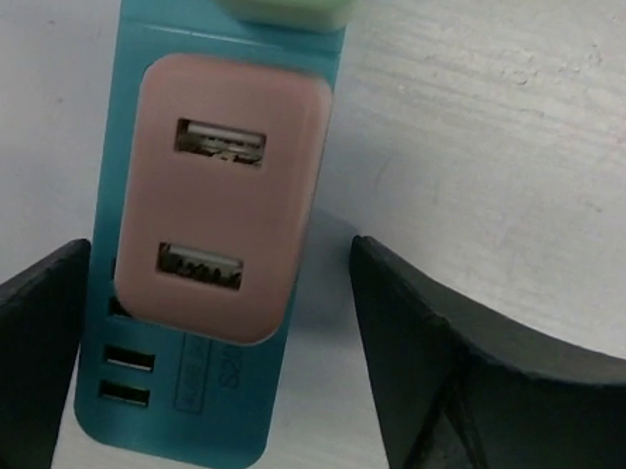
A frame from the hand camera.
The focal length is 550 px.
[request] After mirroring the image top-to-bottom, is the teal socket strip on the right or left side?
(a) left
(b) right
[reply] (a)
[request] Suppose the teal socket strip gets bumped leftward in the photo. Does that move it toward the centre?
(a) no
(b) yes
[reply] (a)
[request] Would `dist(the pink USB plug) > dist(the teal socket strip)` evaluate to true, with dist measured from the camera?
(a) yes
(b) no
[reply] (b)
